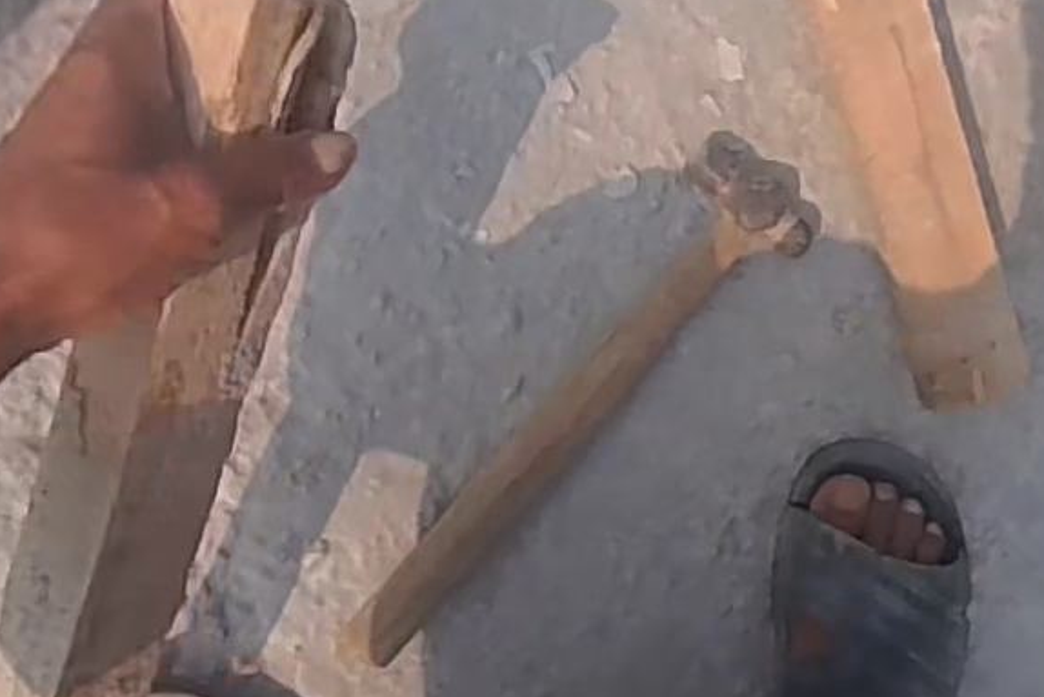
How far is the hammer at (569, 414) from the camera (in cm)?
58.3
